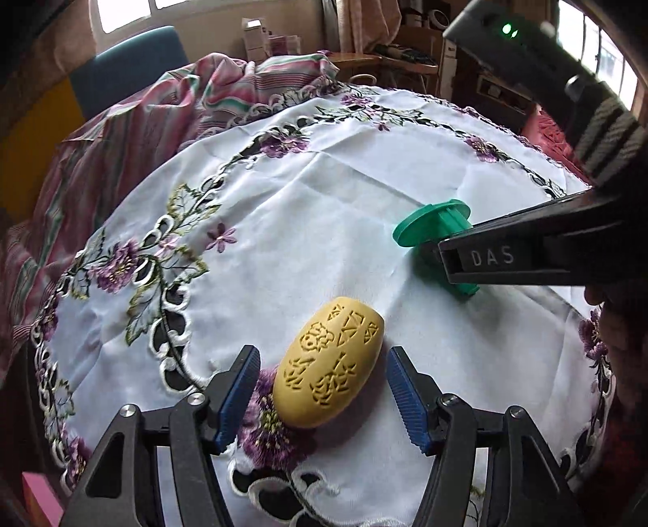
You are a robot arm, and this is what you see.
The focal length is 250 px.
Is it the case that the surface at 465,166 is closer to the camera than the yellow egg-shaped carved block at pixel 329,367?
No
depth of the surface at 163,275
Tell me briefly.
About 17.7 cm.
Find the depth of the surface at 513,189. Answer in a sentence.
It's roughly 21.3 cm from the lens.
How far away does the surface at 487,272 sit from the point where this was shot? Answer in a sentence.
I'd say 6.7 cm.
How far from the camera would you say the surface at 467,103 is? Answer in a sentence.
The surface at 467,103 sits about 132.7 cm away.
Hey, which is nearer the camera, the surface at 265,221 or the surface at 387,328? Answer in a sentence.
Pretty sure it's the surface at 387,328.
